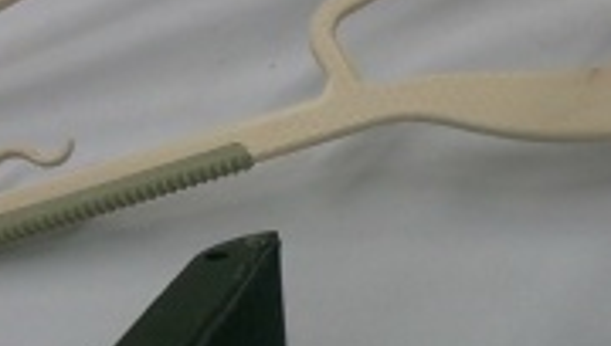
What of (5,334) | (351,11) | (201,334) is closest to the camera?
(201,334)

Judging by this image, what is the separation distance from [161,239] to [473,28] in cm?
10.1

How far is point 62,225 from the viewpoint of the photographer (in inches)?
7.54

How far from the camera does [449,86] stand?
0.565 ft

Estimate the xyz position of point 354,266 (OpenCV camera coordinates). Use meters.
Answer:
(0.011, 0.021, 0.165)

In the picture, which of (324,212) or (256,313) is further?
(324,212)

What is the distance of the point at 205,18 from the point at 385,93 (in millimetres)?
77

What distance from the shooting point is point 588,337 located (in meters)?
0.14

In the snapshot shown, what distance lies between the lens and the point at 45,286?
0.596ft

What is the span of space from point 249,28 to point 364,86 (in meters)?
0.06

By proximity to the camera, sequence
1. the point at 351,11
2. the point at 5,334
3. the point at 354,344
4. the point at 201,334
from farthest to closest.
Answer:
the point at 351,11, the point at 5,334, the point at 354,344, the point at 201,334

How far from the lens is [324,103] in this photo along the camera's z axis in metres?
0.18

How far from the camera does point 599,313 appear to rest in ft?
0.47

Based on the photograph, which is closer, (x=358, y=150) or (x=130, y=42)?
(x=358, y=150)

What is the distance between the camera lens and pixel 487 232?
16.2 centimetres

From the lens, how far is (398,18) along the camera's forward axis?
0.21 metres

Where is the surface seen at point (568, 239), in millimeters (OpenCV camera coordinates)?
(58, 14, 156)

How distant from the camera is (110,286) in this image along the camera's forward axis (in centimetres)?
17.7

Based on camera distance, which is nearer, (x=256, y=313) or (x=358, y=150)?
(x=256, y=313)

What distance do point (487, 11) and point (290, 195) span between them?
0.262ft

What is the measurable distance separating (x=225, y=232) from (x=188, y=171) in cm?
1.7

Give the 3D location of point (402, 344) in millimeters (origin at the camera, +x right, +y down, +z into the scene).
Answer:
(20, 36, 150)

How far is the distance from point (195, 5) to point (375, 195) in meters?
0.10
